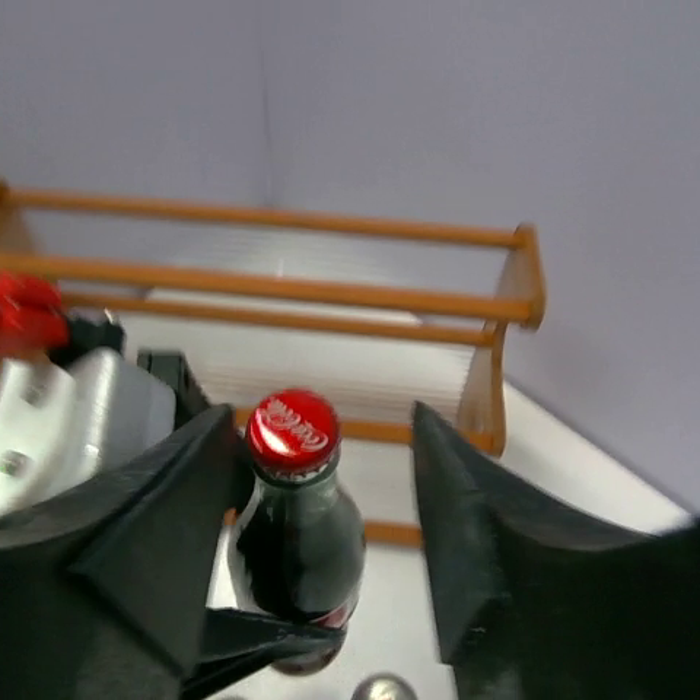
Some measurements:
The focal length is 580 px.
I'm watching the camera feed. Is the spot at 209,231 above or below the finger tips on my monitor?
The spot at 209,231 appears above the finger tips in the picture.
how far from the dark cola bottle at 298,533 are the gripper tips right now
Measured at the fingertips, my distance to the dark cola bottle at 298,533 is 7.3 cm.
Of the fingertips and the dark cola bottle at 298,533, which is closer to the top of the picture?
The fingertips are nearer the top of the picture than the dark cola bottle at 298,533.
